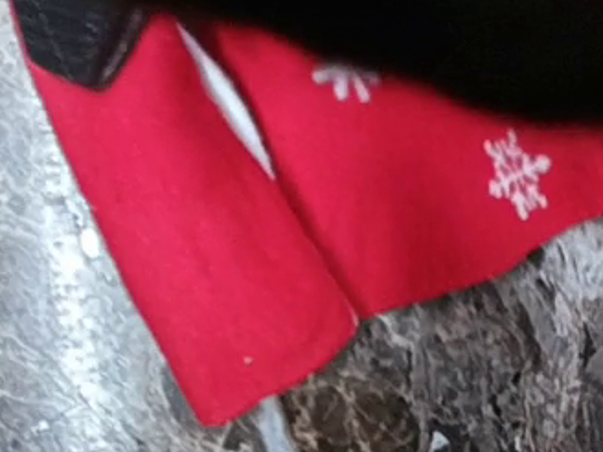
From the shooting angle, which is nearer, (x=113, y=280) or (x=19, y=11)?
(x=19, y=11)

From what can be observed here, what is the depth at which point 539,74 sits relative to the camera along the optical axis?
0.101 metres

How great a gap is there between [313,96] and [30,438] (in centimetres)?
7.8

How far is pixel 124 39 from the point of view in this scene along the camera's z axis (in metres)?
0.079

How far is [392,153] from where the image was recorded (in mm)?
101

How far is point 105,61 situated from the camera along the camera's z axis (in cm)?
8.1

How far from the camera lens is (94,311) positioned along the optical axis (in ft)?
0.340

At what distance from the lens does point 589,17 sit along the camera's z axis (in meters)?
0.101

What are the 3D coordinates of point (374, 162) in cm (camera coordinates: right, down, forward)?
(1.2, -1.0, 10.1)

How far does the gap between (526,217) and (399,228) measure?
0.074ft

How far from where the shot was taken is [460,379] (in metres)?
0.108

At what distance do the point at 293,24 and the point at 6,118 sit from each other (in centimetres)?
5.3

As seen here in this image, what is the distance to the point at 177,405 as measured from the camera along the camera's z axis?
10.4 cm

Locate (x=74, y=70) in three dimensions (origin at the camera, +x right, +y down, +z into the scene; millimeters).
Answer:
(-32, -23, 84)

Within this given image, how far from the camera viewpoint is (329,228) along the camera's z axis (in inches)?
3.98

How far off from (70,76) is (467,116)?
6.3 cm

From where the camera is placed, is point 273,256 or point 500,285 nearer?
point 273,256

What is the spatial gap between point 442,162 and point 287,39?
0.032m

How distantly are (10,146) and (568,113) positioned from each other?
0.099m

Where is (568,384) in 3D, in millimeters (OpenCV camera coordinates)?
(51, 29, 109)
